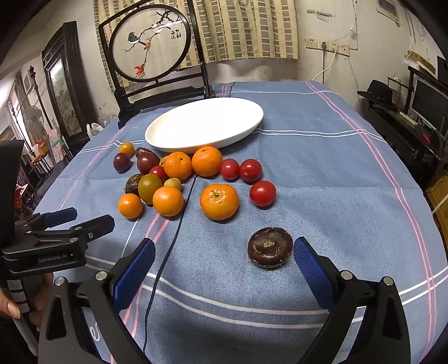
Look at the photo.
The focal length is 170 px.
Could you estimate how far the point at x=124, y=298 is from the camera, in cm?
Around 6.0 centimeters.

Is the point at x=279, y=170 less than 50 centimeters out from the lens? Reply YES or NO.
YES.

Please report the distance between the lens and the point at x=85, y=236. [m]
Around 0.104 meters.

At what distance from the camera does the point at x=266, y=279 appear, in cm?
Around 14.1 centimeters.

